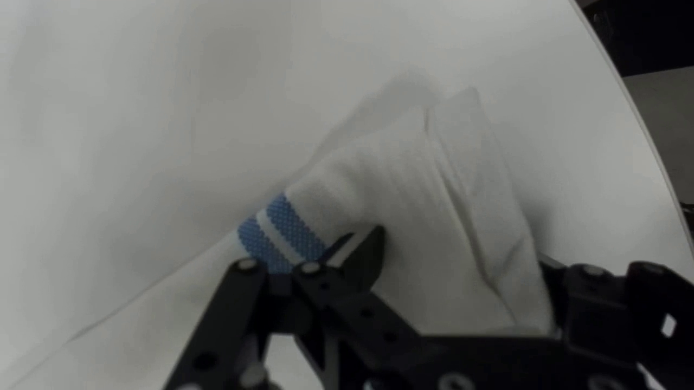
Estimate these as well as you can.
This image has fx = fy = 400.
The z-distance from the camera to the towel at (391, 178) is 146 mm.
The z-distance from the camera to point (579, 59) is 146 mm.
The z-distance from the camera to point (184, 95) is 161 mm.
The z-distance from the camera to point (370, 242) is 139 mm.
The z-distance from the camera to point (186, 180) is 168 mm.
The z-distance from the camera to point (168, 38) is 157 mm.
